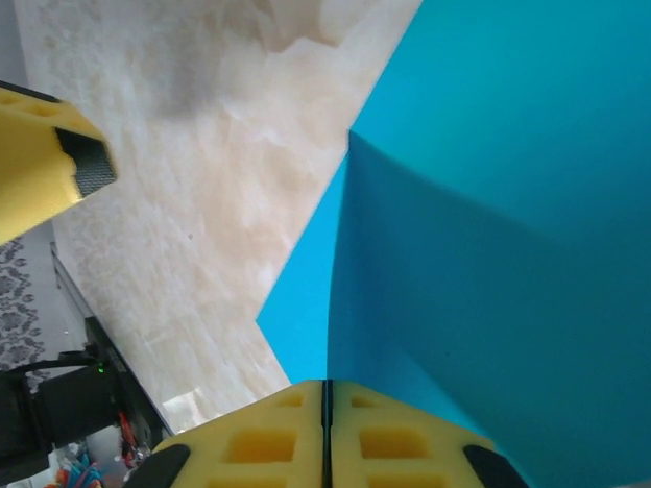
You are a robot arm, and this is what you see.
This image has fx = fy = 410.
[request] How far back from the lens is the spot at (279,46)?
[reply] Around 0.132 meters
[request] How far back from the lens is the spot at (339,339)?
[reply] Around 0.137 meters
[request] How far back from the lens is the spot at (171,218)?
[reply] Around 0.230 meters
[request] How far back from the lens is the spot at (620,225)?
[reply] Around 0.072 meters
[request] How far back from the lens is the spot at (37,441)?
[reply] Around 0.332 meters
